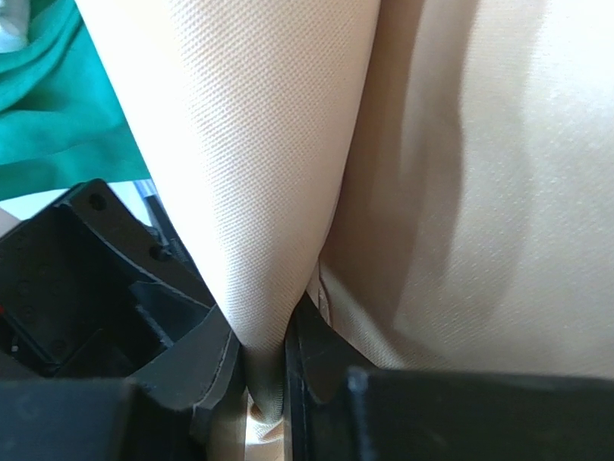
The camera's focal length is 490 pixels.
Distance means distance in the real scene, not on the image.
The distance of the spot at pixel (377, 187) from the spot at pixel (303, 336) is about 4.5 centimetres.
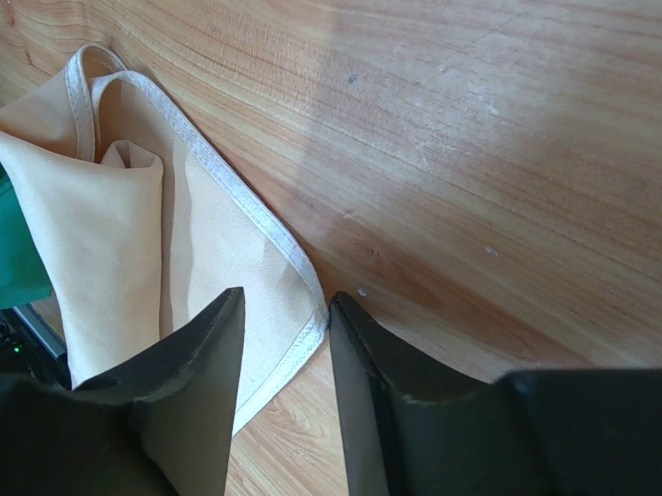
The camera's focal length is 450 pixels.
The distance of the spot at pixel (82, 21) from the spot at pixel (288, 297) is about 14.7 centimetres.
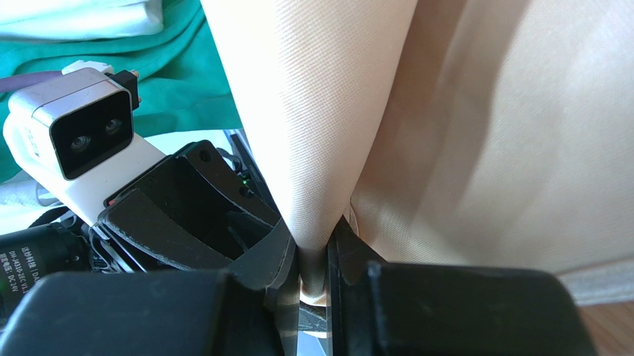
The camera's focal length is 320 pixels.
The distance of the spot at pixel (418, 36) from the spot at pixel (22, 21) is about 23.1 centimetres.
